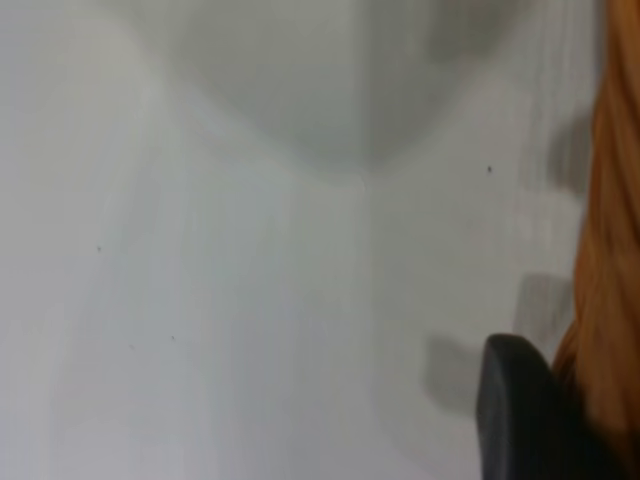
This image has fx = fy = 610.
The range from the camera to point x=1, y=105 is 30.8 centimetres.
